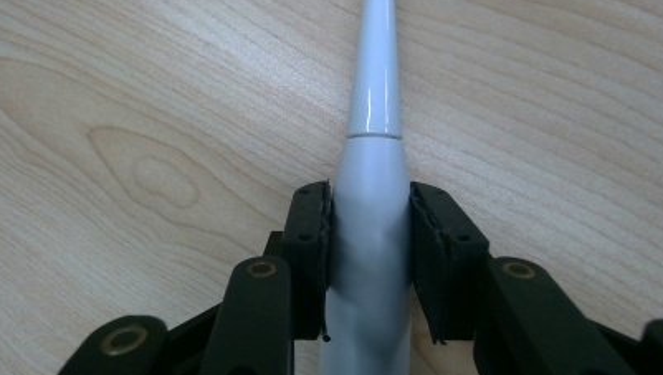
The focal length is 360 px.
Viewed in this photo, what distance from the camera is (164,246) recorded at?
11.9 centimetres

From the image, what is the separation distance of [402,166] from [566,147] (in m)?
0.057

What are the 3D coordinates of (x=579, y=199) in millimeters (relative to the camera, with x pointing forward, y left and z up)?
(107, -75, -3)

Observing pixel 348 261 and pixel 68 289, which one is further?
pixel 68 289

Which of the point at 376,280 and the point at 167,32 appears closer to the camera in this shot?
the point at 376,280

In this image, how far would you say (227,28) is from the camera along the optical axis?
0.118 meters

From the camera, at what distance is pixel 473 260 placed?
7.0 cm

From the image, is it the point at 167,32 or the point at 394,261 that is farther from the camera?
the point at 167,32

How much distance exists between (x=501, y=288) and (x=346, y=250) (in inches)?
1.38

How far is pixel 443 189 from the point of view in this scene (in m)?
0.111

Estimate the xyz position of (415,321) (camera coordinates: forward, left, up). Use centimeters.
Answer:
(10.2, -2.4, -3.8)

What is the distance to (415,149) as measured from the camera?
0.366 ft

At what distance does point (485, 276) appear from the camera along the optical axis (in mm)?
69

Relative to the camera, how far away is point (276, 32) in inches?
4.59

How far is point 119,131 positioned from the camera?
0.399 ft

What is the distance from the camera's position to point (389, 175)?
8.6cm

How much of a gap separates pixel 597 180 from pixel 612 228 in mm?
15

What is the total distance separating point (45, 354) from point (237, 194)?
3.39 inches

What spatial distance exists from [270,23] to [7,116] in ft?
0.319

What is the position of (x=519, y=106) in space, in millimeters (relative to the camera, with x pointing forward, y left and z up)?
(109, -58, 25)

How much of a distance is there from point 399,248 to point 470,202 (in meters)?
0.037
